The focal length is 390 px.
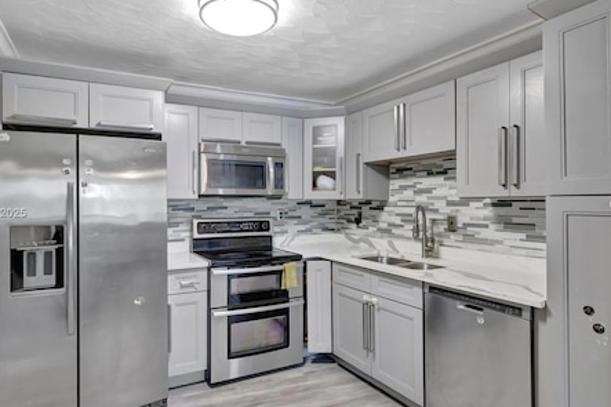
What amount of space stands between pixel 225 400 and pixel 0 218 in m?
1.88

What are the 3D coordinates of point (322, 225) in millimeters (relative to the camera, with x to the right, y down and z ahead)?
(174, 244, 4278)

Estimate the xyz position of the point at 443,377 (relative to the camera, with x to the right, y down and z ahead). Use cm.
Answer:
(84, 106, 241)

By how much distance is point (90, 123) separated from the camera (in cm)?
260

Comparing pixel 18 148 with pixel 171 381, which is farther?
pixel 171 381

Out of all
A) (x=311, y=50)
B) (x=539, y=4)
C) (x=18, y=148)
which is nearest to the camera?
(x=539, y=4)

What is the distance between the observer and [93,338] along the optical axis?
2.41 meters

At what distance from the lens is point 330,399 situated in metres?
2.83

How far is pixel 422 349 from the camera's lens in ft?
8.41

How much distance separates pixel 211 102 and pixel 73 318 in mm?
1985

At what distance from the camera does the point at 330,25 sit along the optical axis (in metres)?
2.31

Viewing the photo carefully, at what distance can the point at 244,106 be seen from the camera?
11.6 feet

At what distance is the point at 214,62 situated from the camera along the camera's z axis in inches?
113

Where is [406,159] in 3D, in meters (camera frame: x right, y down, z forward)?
(0.84, -0.37, 3.36)

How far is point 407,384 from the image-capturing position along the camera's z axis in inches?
105

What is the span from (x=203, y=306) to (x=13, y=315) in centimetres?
123

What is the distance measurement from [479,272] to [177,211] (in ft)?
8.25

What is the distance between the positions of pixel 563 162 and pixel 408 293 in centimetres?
126

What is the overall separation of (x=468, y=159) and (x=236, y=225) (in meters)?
2.09

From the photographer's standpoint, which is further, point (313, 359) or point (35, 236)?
point (313, 359)

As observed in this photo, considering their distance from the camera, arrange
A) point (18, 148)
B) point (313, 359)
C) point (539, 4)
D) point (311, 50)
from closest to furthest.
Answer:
1. point (539, 4)
2. point (18, 148)
3. point (311, 50)
4. point (313, 359)

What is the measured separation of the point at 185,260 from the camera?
10.5 feet

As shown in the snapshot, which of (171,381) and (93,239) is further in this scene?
(171,381)
